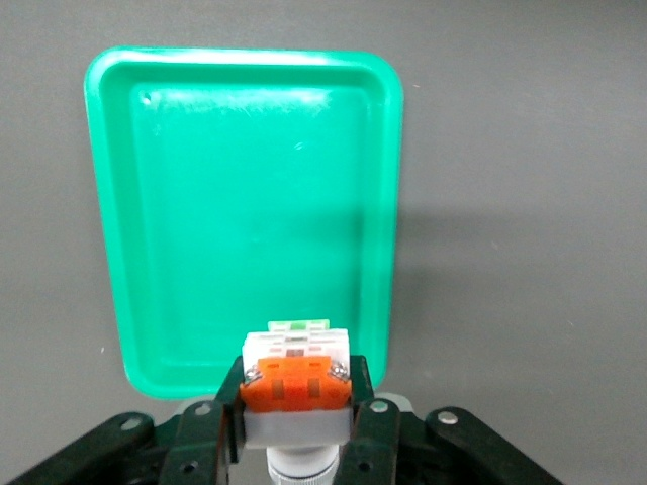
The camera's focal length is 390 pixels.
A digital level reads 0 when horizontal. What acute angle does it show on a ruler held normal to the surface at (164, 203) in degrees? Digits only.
89
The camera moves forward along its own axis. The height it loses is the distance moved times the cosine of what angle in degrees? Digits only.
16
